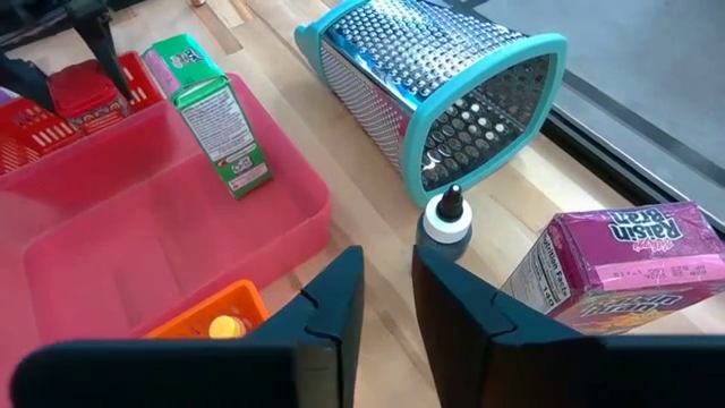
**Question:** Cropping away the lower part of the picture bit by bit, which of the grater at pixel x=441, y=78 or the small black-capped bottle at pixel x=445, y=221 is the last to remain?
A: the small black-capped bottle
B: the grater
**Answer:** B: the grater

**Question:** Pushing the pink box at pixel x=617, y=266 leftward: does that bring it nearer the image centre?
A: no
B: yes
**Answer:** B: yes

